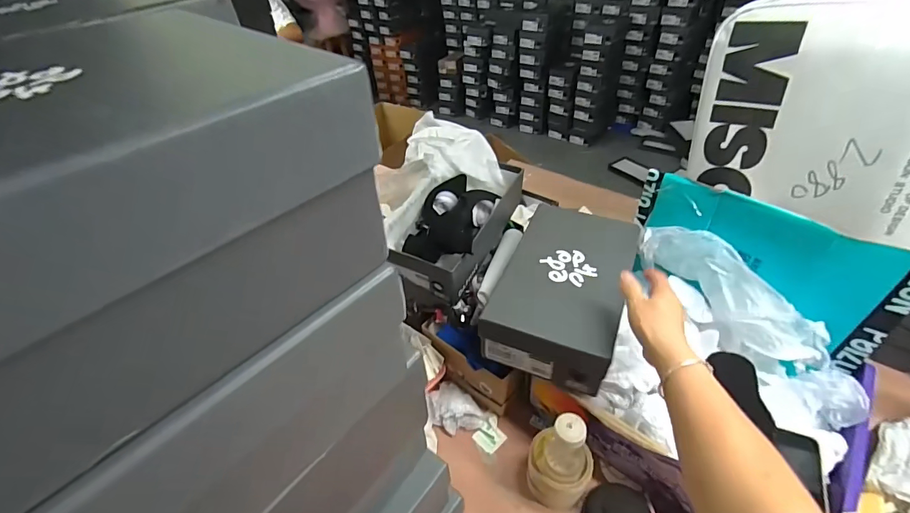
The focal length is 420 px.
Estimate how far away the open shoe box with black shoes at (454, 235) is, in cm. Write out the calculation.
Endpoints: (504, 163), (406, 299)
True size: about 32.1 cm
Size in the image = sqrt((504 - 406)^2 + (299 - 163)^2) = 168 px
Depth = focal length * true size / size in the image = 420 * 32.1 / 168 = 80.2 cm
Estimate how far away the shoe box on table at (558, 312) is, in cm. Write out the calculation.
Endpoints: (574, 209), (534, 376)
True size: about 27.3 cm
Size in the image = sqrt((574 - 534)^2 + (376 - 209)^2) = 172 px
Depth = focal length * true size / size in the image = 420 * 27.3 / 172 = 66.7 cm
